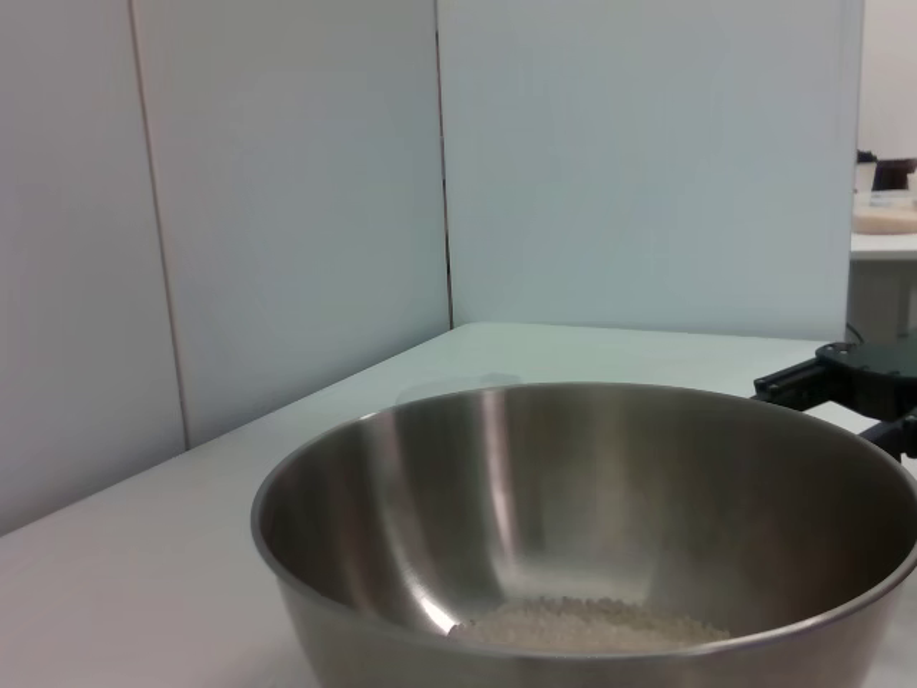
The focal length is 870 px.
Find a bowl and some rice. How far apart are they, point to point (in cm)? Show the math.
Bowl: at (602, 489), depth ≈ 39.9 cm
Rice: at (588, 625), depth ≈ 36.8 cm
Difference in the image plane ≈ 5.3 cm
Depth difference = 39.9 - 36.8 = 3.1 cm
Straight-line distance = sqrt(difference in the image plane^2 + depth difference^2) = sqrt(5.3^2 + 3.1^2) = 6.1 cm
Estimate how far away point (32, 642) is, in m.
0.39
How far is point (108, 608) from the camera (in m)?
0.41
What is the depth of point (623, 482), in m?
0.40
